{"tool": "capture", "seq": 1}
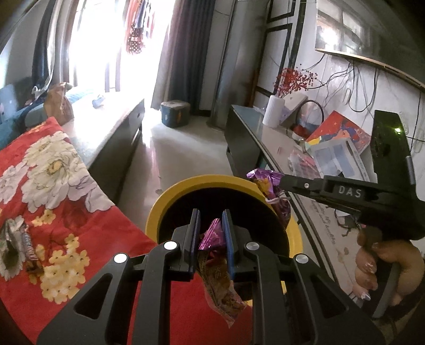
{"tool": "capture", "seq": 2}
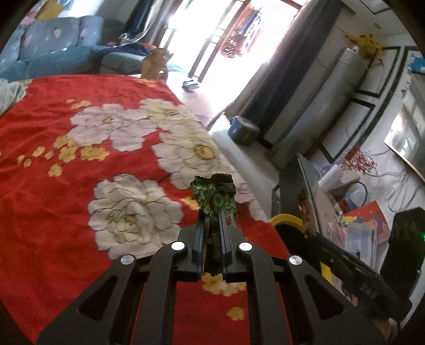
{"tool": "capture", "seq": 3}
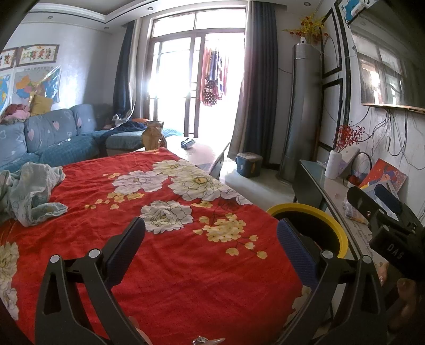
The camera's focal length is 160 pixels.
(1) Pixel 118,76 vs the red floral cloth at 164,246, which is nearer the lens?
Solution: the red floral cloth at 164,246
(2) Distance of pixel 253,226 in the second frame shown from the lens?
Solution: 8.9 inches
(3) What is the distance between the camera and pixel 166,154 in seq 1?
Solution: 51.3 inches
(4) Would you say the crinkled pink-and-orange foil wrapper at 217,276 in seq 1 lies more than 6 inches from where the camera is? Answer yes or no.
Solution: no
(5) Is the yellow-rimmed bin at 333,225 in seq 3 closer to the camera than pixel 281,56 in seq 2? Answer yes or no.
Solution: yes
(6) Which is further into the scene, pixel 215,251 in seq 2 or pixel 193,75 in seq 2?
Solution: pixel 193,75 in seq 2
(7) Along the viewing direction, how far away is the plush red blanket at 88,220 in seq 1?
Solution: 5.9 inches
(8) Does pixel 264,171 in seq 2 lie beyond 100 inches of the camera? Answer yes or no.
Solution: no
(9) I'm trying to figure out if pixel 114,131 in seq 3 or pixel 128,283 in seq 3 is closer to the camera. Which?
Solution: pixel 128,283 in seq 3
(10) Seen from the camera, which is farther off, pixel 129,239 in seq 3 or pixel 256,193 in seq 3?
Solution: pixel 256,193 in seq 3
